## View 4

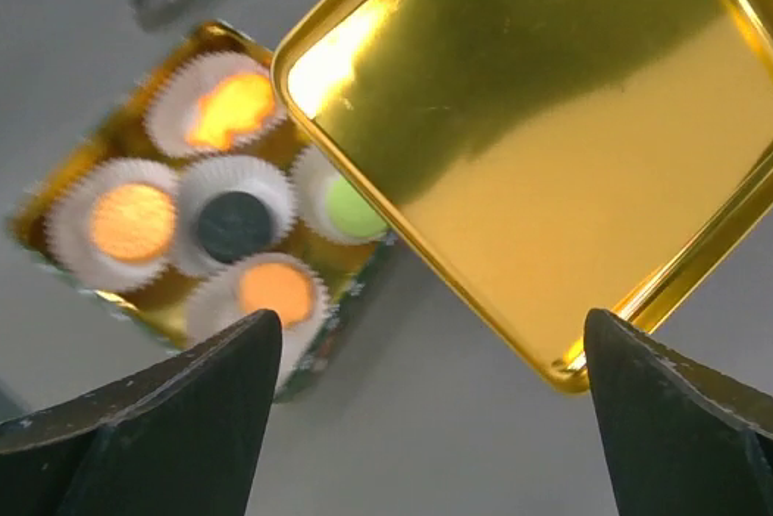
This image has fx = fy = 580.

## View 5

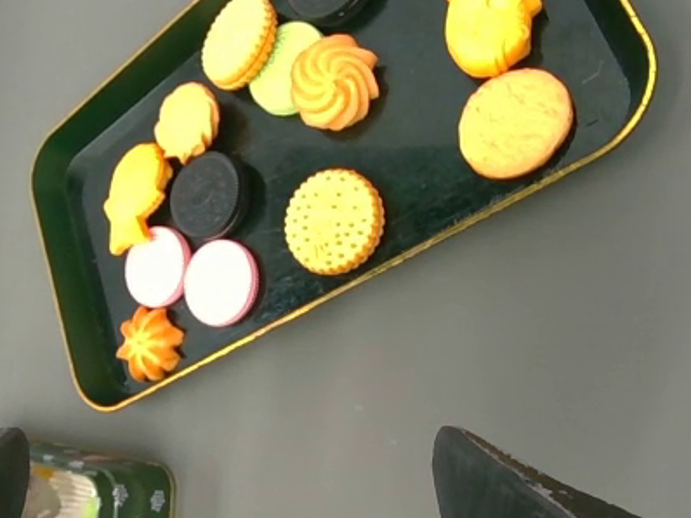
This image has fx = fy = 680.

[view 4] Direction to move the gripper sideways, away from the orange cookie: right.
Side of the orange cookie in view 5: right.
